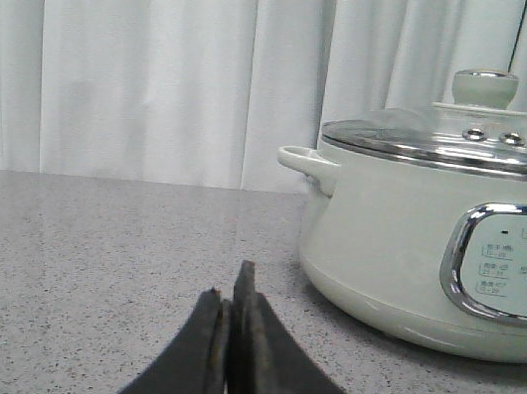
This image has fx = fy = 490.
Would nudging the camera leftward bring the lid knob closer to the middle of the view?
1) no
2) yes
-> 1
If this photo were cropped to just its left half, would most of the pot @ column 428, row 240 survive the crop?
1) yes
2) no
-> 2
The lid knob sits toward which compass direction, east or west, if this photo was taken with the camera level and looking north?
1) east
2) west
-> 1
